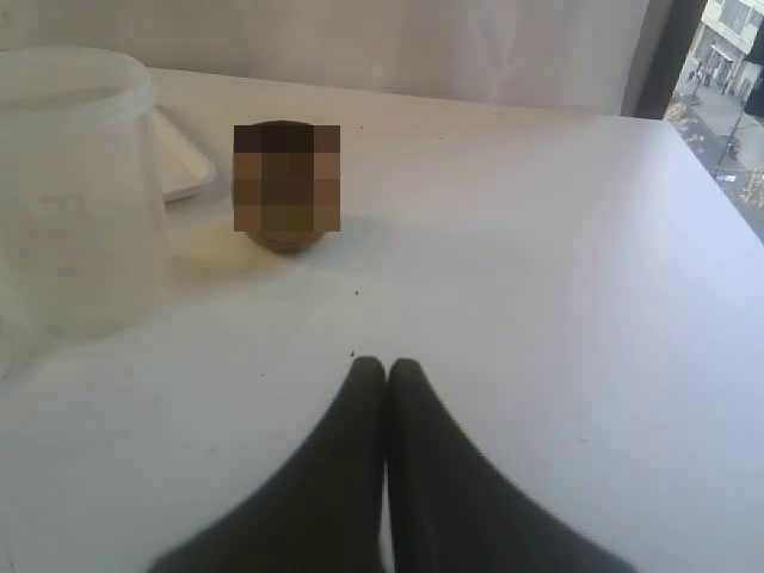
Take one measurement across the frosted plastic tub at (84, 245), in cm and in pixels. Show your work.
Physical size ≈ 16.9 cm
Opposite edges: (83, 48), (83, 333)
Apparent size = 333 - 48 = 285 px
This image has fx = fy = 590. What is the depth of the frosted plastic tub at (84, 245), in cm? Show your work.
Depth = focal length * physical size / apparent size = 590 * 16.9 / 285 = 35.0 cm
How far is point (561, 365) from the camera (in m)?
0.352
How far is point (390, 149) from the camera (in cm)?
58.9
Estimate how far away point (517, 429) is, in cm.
31.1
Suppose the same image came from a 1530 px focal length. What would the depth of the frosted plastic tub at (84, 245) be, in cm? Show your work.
Depth = focal length * physical size / apparent size = 1530 * 16.9 / 285 = 90.7 cm
